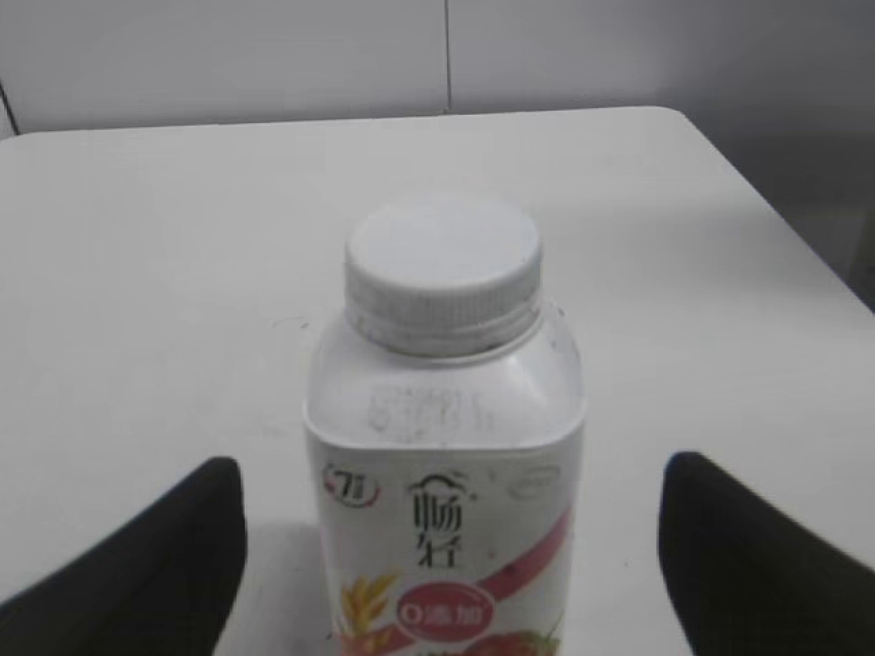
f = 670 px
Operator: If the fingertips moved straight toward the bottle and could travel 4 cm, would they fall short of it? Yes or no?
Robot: No
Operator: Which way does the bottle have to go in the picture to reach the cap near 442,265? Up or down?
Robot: up
